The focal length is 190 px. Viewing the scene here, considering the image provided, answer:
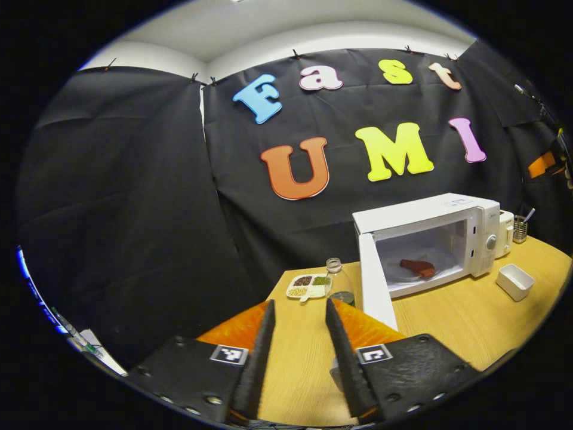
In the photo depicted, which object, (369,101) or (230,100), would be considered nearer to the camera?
(369,101)

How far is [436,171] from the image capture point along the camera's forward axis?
0.658 m

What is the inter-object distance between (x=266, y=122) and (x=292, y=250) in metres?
0.691

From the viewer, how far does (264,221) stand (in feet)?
2.755

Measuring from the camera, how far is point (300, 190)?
2.640 feet

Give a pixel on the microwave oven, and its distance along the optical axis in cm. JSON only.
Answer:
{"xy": [432, 224], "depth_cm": 31.6}

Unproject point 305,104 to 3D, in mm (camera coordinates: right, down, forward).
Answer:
(78, -591, 758)

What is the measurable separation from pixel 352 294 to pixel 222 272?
0.618 meters

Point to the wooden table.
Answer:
(461, 322)

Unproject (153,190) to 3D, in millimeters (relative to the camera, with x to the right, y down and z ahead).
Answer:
(-509, -107, 589)

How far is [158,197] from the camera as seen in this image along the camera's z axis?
605 mm

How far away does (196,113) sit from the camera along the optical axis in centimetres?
75.6

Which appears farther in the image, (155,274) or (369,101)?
(369,101)

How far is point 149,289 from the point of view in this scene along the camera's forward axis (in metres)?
0.507

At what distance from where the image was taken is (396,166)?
28.15 inches

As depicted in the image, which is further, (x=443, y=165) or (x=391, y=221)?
(x=443, y=165)

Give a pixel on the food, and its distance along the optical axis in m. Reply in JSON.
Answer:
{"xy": [418, 267], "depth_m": 0.415}

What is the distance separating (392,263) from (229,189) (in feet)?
2.439

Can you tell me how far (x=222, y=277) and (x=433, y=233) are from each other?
85.5 centimetres

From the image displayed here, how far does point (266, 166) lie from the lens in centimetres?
82.3
